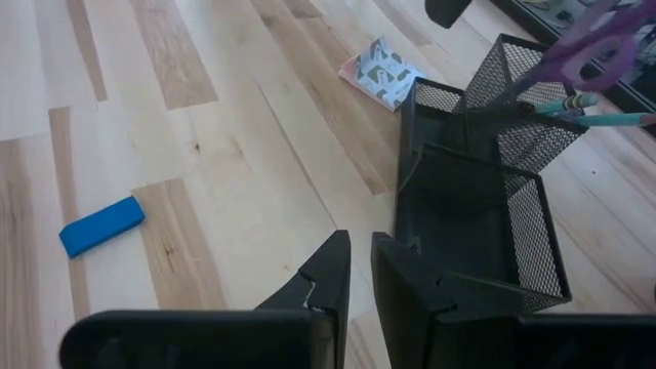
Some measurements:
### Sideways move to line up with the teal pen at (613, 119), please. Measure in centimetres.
right by 16.0 cm

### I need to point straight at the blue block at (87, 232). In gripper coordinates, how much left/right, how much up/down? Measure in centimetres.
left by 17.2 cm, down by 5.0 cm

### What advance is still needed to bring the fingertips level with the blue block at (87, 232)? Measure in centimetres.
about 9.9 cm

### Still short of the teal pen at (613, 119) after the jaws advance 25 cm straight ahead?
no

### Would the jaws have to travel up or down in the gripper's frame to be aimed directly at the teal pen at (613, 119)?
up

